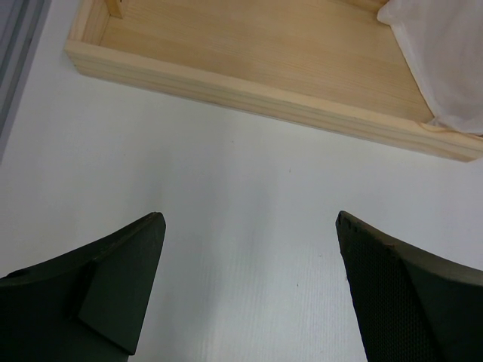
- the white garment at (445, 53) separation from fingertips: 44 cm
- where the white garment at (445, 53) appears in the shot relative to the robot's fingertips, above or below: above
